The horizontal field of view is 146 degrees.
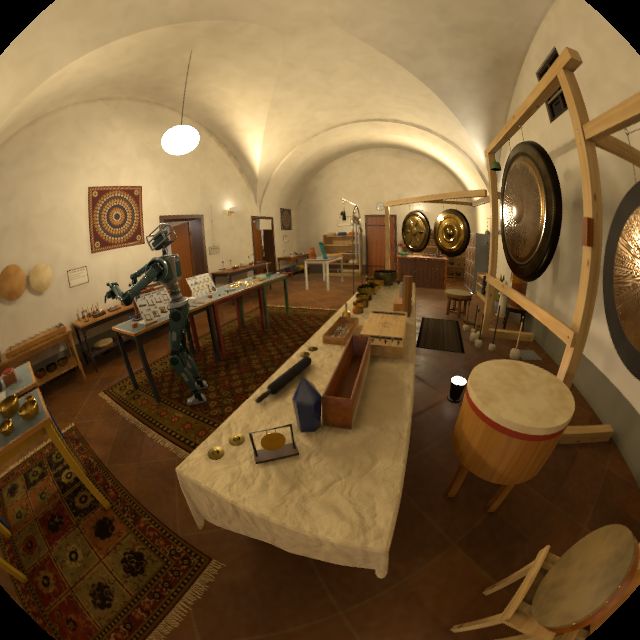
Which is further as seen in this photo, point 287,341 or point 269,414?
point 287,341

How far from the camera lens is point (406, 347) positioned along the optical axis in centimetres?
159.2

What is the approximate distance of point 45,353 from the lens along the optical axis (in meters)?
2.00

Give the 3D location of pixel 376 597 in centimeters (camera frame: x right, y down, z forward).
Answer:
(25.2, 123.9, 59.4)

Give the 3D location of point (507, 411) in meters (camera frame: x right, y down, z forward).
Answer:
(0.739, 0.361, 0.747)

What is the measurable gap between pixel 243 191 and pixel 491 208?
5.97 m

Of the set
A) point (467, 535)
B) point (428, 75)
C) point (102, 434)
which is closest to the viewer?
point (467, 535)

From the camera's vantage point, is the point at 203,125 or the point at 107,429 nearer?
the point at 107,429

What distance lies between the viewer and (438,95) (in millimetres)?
2879

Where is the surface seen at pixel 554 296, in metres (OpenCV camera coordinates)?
(3.211, -0.322, 2.349)

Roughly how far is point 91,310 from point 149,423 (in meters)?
2.44

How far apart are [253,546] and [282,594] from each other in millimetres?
317

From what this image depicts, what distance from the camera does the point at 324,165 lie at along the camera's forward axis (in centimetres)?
789.6

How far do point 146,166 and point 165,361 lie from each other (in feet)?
11.81

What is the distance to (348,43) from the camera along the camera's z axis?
2.08 m

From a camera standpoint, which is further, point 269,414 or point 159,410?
point 159,410

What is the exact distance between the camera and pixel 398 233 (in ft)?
26.12

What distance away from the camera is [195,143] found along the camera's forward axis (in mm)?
2332

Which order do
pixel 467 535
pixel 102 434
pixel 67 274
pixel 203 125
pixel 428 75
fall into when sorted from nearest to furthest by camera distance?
pixel 467 535, pixel 102 434, pixel 67 274, pixel 428 75, pixel 203 125

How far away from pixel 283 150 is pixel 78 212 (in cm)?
528.4

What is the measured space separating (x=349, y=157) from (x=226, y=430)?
927.0 centimetres

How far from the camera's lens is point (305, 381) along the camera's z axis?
2.886 ft

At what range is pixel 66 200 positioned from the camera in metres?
2.01
